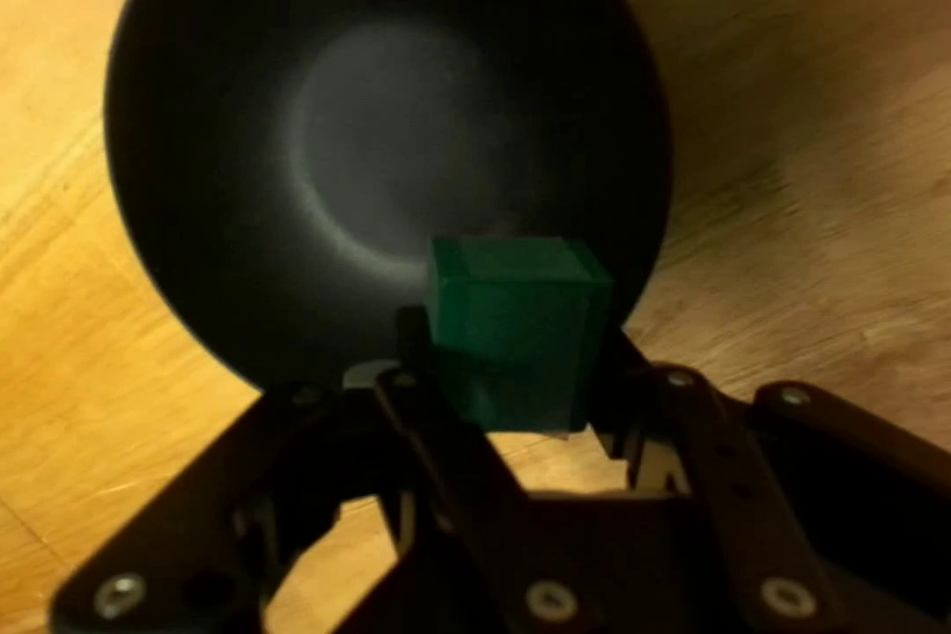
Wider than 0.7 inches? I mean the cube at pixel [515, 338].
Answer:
yes
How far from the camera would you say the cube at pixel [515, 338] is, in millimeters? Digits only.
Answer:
138
